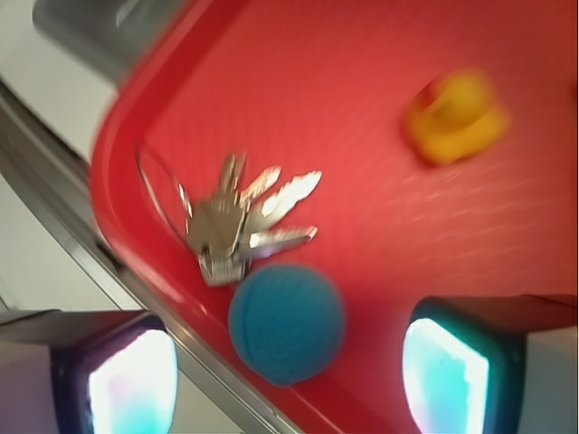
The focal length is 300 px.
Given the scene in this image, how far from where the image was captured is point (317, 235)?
0.128 meters

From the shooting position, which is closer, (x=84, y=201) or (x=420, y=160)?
(x=420, y=160)

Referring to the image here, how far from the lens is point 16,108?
177 mm

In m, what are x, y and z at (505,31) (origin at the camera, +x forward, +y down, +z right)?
(0.121, -0.086, 0.104)

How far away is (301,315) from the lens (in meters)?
0.095

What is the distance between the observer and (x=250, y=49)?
0.145m

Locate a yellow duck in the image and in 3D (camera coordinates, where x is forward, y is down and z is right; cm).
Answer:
(454, 117), at (10.3, -3.7, 6.4)

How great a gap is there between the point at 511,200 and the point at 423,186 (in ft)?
0.117

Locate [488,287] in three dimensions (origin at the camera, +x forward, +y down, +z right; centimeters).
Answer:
(11.4, 2.7, 8.5)

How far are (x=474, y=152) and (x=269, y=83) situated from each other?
0.093 metres

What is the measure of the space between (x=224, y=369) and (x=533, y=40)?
199mm

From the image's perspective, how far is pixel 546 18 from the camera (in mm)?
117

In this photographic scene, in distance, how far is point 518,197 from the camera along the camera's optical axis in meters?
0.115

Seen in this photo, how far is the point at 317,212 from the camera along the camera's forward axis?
130 millimetres

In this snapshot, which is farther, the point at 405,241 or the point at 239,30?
the point at 239,30

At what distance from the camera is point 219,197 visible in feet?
0.422

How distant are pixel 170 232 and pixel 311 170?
0.070 metres

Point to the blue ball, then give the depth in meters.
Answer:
(287,324), 0.094 meters
